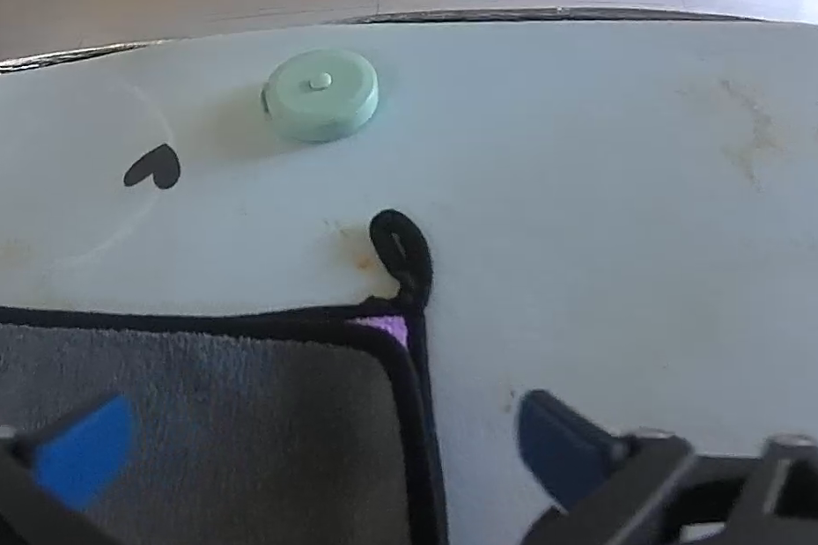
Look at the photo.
Grasp planning: width of the round pale green case? Answer: A gripper closing on the round pale green case needs an opening of about 5.2 centimeters.
Depth reading at the round pale green case? Answer: The distance between the lens and the round pale green case is 28.2 centimeters.
